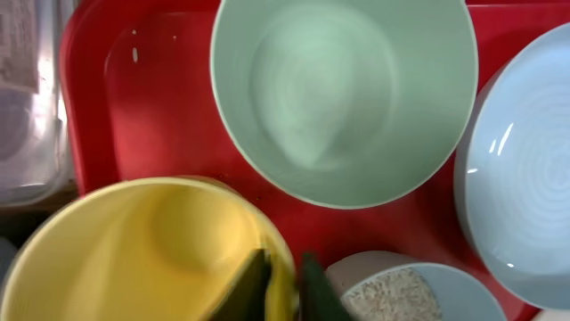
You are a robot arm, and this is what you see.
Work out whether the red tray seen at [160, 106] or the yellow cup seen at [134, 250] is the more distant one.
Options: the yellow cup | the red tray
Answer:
the red tray
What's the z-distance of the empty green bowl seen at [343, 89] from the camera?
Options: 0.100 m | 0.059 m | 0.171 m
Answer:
0.171 m
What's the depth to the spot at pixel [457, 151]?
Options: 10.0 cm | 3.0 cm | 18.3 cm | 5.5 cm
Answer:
18.3 cm
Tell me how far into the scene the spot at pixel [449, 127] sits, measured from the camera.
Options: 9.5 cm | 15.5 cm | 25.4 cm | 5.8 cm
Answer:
15.5 cm
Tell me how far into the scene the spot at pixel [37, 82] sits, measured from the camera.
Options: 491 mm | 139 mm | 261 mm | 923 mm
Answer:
139 mm
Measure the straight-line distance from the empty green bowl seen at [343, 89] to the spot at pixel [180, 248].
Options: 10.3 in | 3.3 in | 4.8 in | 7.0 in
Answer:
4.8 in
